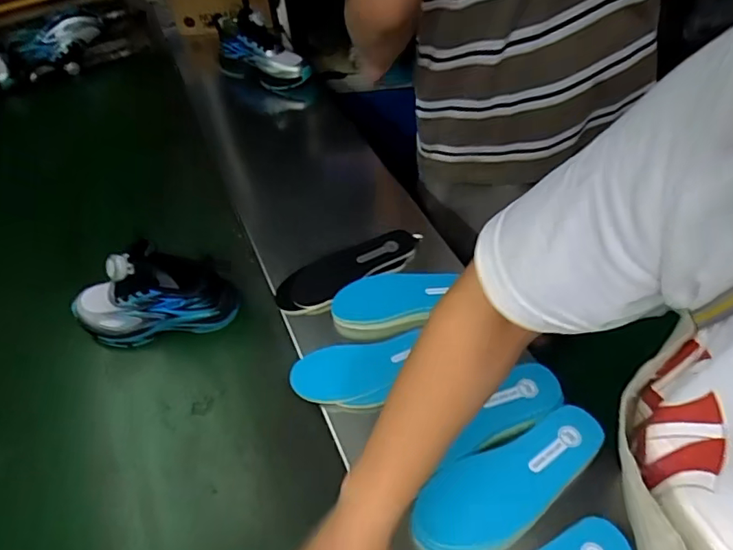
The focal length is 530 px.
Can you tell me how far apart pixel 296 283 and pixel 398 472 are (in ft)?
1.115

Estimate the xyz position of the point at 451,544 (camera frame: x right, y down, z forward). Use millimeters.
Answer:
(73, 234, 464)

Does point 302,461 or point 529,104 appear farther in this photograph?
point 529,104

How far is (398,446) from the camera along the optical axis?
385 millimetres

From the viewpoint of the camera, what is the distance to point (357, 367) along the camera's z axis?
589 millimetres

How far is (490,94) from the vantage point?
0.744 m

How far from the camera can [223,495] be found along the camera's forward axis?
55.5 cm

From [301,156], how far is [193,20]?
15.90 inches

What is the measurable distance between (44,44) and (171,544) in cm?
102.8

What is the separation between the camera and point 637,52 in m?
0.724

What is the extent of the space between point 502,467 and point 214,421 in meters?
0.318

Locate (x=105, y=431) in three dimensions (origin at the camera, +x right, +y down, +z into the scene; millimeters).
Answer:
(-297, 178, 593)

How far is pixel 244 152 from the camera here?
1315 mm

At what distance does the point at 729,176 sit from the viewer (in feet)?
0.616

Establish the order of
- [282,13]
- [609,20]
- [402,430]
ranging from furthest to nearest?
[282,13] → [609,20] → [402,430]

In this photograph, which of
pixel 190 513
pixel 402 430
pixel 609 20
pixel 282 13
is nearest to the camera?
pixel 402 430

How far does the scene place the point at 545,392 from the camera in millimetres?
536

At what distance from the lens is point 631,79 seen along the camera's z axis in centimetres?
75.1

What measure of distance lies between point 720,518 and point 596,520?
273mm

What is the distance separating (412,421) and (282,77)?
0.762 meters

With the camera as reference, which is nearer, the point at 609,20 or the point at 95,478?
the point at 95,478

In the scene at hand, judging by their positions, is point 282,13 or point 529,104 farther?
point 282,13

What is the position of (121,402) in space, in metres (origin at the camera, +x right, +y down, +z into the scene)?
(-0.287, 0.149, 0.611)
